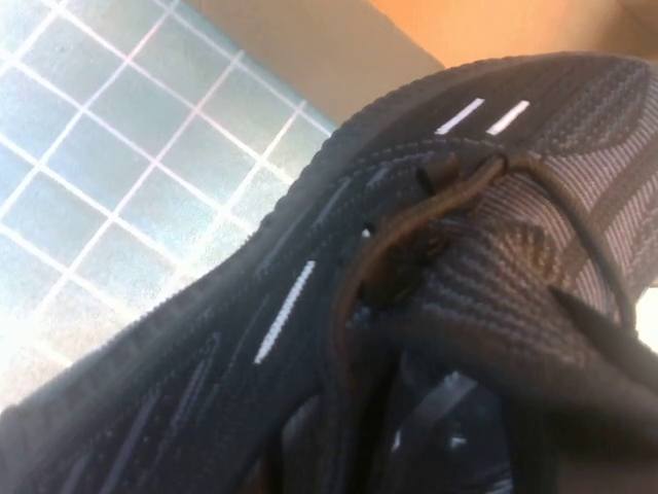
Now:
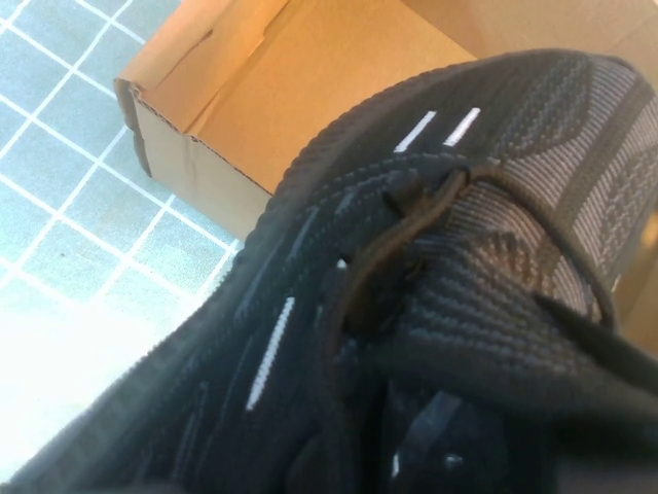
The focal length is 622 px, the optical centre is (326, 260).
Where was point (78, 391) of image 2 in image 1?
[78, 188]
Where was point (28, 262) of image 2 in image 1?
[27, 55]
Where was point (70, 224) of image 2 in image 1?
[71, 19]
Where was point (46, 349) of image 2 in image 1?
[45, 143]
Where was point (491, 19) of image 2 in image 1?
out of view
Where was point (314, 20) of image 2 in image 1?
out of view
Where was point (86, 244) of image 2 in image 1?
[87, 41]
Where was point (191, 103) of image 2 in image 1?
out of view
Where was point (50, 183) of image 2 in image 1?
out of view
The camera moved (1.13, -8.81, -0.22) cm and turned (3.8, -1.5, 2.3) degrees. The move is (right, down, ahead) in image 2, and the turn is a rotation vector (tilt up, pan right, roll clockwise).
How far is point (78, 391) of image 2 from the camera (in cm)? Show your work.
In image 1: (78, 188)
Lens distortion: small
With the camera's turn undone = (78, 188) rotated by (-3.8, 1.5, -2.3) degrees = (96, 240)
Parallax in y = 240 - 391 = -151 px
Pixels from centre = 240 - 260 = -20 px
Depth = (focal length · move down - pixels from centre · move ahead) / parallax = (622 · (-8.81) - (-20) · (-0.22)) / (-151) = (-5479.82 - 4.4) / (-151) = -5484.22 / (-151) = 36.3 cm
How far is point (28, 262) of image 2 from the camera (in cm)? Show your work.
In image 1: (27, 55)
Lens distortion: small
With the camera's turn undone = (27, 55) rotated by (-3.8, 1.5, -2.3) degrees = (45, 113)
Parallax in y = 113 - 262 = -149 px
Pixels from centre = 113 - 260 = -147 px
Depth = (focal length · move down - pixels from centre · move ahead) / parallax = (622 · (-8.81) - (-147) · (-0.22)) / (-149) = (-5479.82 - 32.34) / (-149) = -5512.16 / (-149) = 37.0 cm
